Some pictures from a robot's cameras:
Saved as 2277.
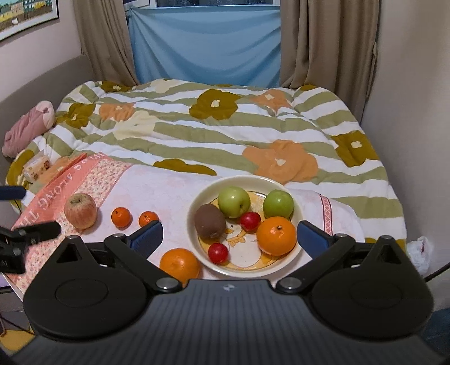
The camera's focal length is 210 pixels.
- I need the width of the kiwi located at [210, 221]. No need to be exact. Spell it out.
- two inches
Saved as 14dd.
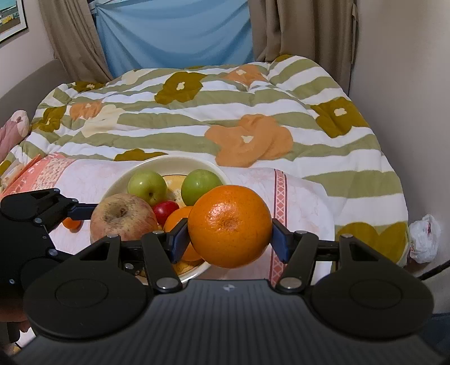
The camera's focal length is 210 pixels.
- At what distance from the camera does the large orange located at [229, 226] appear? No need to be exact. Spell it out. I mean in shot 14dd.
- four inches
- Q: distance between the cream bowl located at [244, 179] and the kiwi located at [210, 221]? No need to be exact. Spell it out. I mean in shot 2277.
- five inches
